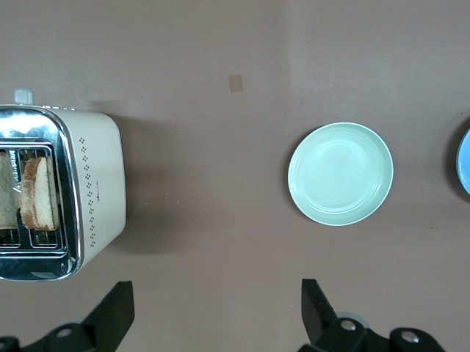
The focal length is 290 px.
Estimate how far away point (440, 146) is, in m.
0.545
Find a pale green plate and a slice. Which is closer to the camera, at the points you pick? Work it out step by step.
Pale green plate: at (340, 176), depth: about 55.0 cm
Slice: at (38, 201), depth: about 35.4 cm
Compare the depths: 35.4 < 55.0
Closer to the camera: slice
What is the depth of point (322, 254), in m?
0.588
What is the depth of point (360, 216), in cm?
55.3
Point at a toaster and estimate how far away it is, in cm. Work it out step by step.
Pixel: (81, 141)
Opposite edges: (62, 108), (62, 278)
Span in the image = 278 - 108 = 170 px
Physical span: about 24.4 cm
Depth = focal length * physical span / span in the image = 290 * 24.4 / 170 = 41.6 cm
